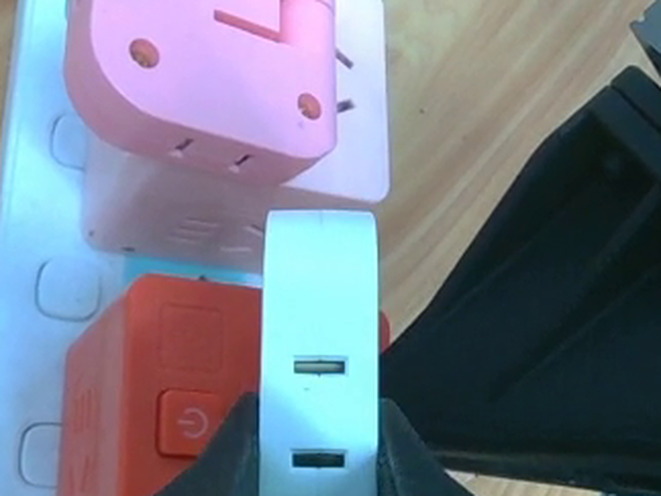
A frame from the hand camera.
<question>What is the distance between the camera and the pink adapter at (202,5)? (in cm) Number only.</question>
<answer>17.5</answer>
<question>Straight-line distance, the pink adapter at (202,5) to the white plug at (321,309)? (in cm) Number only.</question>
<answer>8.0</answer>
<question>Between the spot at (407,170) and the white plug at (321,309), what's closest to the camera?</question>
<answer>white plug at (321,309)</answer>
